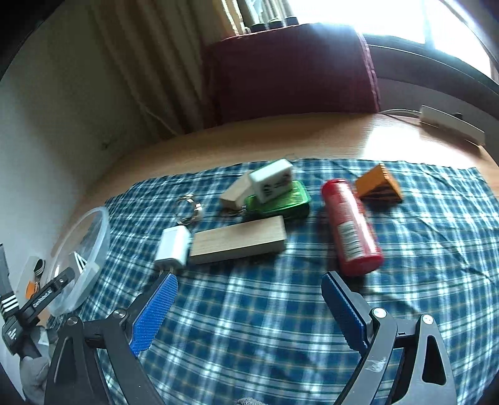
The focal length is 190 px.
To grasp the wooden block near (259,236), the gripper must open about 0.032 meters.
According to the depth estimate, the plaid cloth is 0.137 meters from the camera.
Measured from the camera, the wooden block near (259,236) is 0.173 meters away.
